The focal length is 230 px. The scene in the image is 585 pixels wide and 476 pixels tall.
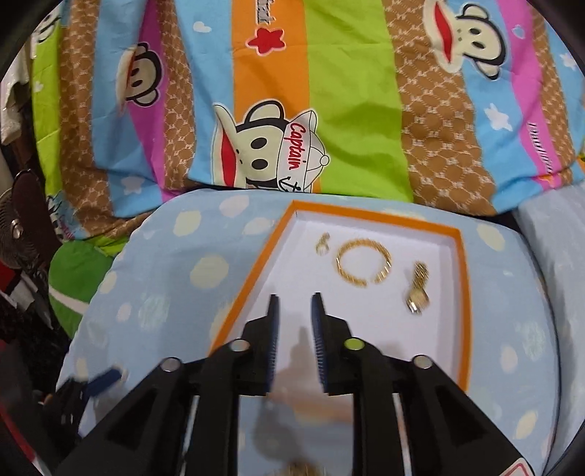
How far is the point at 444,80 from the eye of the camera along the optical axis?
24.3 centimetres

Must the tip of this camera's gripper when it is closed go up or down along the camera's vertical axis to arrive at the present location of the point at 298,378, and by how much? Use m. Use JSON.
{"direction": "down", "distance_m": 0.074}

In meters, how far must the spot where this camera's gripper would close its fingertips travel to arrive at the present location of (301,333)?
0.078

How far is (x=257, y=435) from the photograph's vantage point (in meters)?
0.136

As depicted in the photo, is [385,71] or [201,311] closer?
[201,311]

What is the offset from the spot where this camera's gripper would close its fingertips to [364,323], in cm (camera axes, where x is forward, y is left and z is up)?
(6.3, -6.3, -3.4)

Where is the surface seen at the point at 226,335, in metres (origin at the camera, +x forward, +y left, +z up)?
(0.181, 0.058, -0.077)

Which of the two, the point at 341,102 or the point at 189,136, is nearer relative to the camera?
the point at 341,102

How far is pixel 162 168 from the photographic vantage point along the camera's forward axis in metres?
0.451

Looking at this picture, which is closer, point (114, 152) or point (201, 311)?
point (201, 311)

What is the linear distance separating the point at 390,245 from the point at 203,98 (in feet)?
1.318

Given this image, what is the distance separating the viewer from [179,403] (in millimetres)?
54

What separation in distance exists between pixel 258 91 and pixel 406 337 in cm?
40.3

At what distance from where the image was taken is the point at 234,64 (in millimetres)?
291

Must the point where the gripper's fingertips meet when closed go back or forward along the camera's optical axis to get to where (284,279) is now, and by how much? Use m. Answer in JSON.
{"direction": "forward", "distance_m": 0.107}

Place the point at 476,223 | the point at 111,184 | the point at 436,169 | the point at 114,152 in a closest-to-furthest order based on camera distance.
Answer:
the point at 476,223, the point at 436,169, the point at 114,152, the point at 111,184

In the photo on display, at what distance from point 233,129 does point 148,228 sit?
22.2cm

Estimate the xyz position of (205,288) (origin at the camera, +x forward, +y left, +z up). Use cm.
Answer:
(24.2, 10.0, -4.8)

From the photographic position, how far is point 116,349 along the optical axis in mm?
197

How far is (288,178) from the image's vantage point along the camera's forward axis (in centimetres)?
35.4

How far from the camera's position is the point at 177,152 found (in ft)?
1.351

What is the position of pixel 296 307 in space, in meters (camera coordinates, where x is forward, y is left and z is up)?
(0.213, -0.003, -0.058)

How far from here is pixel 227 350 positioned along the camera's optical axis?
0.073m

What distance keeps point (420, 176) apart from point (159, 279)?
0.390 meters

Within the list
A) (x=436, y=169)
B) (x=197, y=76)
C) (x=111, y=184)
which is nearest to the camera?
(x=436, y=169)

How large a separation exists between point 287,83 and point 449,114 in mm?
270

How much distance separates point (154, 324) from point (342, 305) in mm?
211
